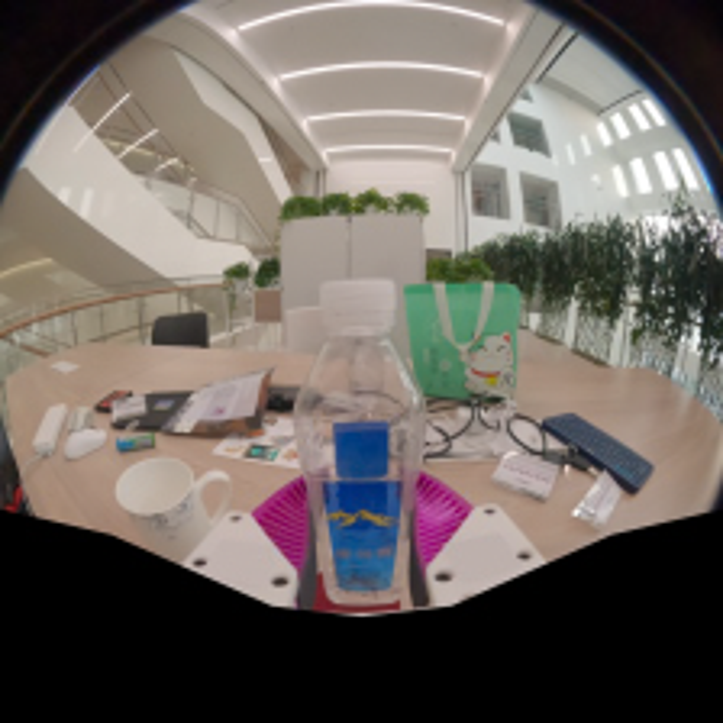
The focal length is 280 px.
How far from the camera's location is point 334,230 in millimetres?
2793

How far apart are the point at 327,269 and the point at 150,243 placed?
3.003m

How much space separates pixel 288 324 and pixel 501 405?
824mm

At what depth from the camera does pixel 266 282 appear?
10.502 feet

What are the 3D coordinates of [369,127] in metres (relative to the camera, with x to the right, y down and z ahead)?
(0.143, -5.298, 4.753)

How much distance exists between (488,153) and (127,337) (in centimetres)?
798.9

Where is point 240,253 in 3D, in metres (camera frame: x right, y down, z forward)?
(-2.662, -2.309, 5.396)

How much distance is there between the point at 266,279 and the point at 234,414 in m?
3.067

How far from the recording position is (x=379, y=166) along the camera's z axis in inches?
235.68

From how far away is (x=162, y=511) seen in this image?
0.488ft

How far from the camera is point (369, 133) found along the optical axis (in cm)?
503.1

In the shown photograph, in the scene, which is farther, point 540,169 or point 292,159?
point 292,159

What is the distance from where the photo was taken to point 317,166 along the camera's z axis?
6.161 m

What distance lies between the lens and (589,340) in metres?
2.468

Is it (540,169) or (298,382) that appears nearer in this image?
(298,382)

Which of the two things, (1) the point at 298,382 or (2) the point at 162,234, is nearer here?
(1) the point at 298,382

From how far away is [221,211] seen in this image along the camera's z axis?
4.688 metres
